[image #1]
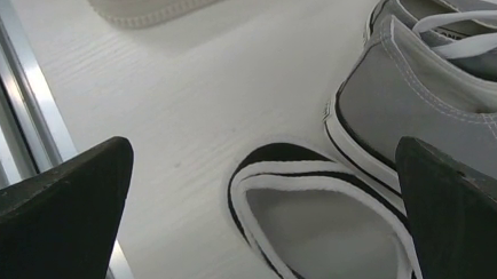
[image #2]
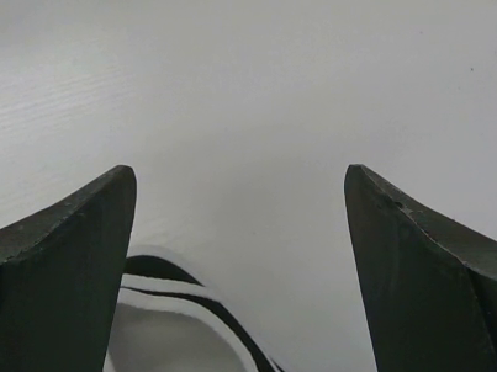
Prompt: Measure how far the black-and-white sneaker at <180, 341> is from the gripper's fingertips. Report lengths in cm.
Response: 19.2 cm

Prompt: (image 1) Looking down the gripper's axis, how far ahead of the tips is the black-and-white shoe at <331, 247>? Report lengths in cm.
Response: 2.6 cm

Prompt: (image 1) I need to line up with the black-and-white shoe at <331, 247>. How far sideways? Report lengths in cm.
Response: Right by 4.1 cm

